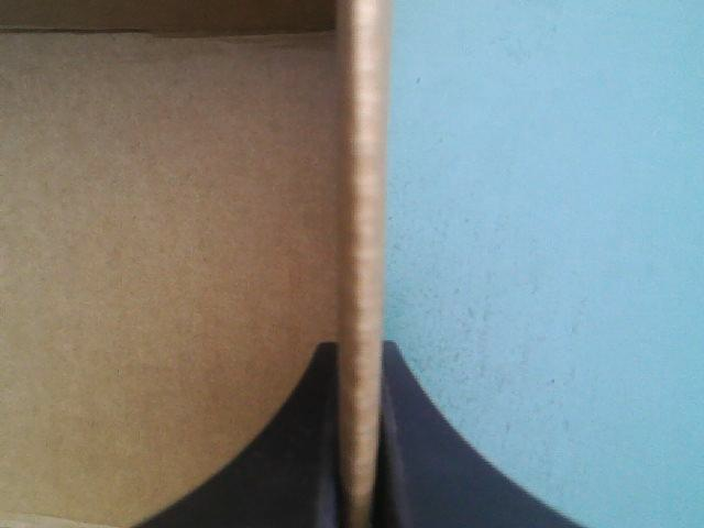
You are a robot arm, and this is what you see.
From the camera's viewpoint, the closer of the spot at pixel (532,131) and the spot at pixel (565,509) is the spot at pixel (565,509).
The spot at pixel (444,405) sits 37.1 cm from the camera.
The segment joining the spot at pixel (503,54) and the spot at pixel (565,509) has a length of 33.9 cm.
distance from the spot at pixel (532,131) to the spot at pixel (414,457) is roughly 39.2 cm
Measured from the camera, the spot at pixel (414,457) is 7.6 cm away.
As the crow flies, the spot at pixel (541,167) to the spot at pixel (688,443) is 21.0 cm.
Depth-wise, the spot at pixel (541,167) exceeds the spot at pixel (688,443) by 6.3 cm.
The range from the camera to the spot at pixel (503,54) is 44.9 cm.
